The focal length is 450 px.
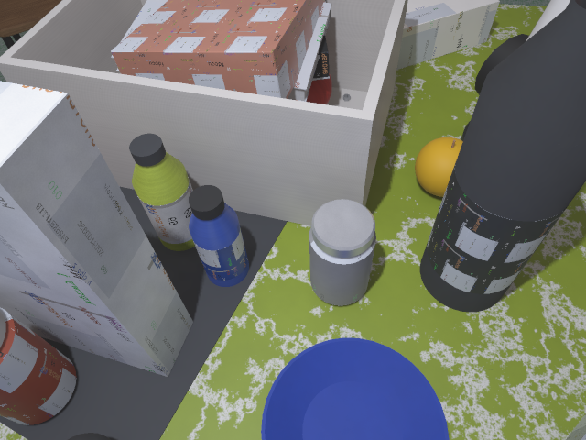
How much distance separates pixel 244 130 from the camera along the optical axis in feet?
1.401

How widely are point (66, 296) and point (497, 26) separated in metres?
0.758

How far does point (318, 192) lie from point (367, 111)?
0.379 ft

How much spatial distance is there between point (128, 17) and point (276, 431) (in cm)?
55.9

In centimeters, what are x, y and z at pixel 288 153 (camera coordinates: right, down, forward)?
(-0.4, -6.4, 43.5)

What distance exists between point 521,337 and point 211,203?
1.054 feet

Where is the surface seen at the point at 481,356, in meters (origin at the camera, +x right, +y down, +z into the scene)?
(0.178, 0.129, 0.426)

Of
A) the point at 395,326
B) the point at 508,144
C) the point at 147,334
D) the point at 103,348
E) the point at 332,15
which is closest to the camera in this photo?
the point at 508,144

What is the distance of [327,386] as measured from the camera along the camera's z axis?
0.412 m

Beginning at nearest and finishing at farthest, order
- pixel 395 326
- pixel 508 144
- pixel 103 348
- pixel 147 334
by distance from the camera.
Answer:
1. pixel 508 144
2. pixel 147 334
3. pixel 103 348
4. pixel 395 326

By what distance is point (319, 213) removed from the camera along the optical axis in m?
0.400

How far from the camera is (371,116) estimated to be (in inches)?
14.85

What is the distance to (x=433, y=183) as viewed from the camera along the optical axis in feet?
1.660

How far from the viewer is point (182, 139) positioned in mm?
463

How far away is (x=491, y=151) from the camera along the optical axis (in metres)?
0.301

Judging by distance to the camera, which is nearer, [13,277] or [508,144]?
[508,144]

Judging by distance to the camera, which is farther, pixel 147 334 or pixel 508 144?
pixel 147 334

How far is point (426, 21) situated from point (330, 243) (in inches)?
16.95

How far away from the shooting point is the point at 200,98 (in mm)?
410

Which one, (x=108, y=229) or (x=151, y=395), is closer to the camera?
(x=108, y=229)

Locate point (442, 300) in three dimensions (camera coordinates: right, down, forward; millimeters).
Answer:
(151, 81, 454)

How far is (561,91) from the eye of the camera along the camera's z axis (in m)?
0.256

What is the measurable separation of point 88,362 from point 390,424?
290 millimetres
